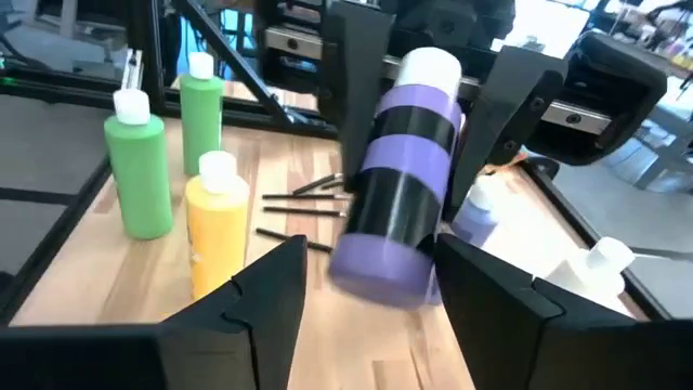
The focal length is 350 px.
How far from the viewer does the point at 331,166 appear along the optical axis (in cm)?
59.0

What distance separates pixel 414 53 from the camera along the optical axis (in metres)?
0.143

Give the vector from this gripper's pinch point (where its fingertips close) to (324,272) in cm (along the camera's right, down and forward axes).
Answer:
(-3.5, 7.4, 30.4)

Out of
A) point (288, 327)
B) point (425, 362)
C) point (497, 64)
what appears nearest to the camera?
point (288, 327)

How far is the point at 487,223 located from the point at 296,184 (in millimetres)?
288

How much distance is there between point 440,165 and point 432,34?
81mm

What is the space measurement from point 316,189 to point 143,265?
25.0 centimetres

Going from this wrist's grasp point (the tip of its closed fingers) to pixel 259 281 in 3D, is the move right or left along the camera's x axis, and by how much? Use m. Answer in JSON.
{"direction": "left", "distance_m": 0.028}

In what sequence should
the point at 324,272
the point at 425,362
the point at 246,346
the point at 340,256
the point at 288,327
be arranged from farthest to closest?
the point at 324,272 → the point at 425,362 → the point at 340,256 → the point at 288,327 → the point at 246,346

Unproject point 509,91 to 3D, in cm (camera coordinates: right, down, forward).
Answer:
(6.6, -4.1, 14.1)

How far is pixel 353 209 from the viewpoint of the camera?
0.370 ft

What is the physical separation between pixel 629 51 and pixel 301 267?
16.2 centimetres

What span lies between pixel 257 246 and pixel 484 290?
37.2 cm

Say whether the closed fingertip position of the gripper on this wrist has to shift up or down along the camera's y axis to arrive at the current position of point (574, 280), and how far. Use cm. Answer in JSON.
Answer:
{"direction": "down", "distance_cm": 5.8}

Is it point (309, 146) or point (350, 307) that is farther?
point (309, 146)

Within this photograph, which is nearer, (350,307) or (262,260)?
(262,260)

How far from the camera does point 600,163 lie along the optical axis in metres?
3.039

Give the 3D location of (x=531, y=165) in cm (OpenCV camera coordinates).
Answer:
(38.3, -5.7, 72.4)

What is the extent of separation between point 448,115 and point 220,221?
0.209 m

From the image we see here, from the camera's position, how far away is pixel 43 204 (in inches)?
52.33

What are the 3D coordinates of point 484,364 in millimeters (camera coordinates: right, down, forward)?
(31, 38, 78)

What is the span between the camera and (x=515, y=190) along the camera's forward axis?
0.667 metres

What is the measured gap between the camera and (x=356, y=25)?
14.5 centimetres

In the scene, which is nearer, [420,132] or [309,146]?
[420,132]

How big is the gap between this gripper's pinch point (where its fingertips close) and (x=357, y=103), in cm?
5.8

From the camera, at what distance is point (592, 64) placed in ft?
0.485

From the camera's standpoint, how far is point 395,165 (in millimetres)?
112
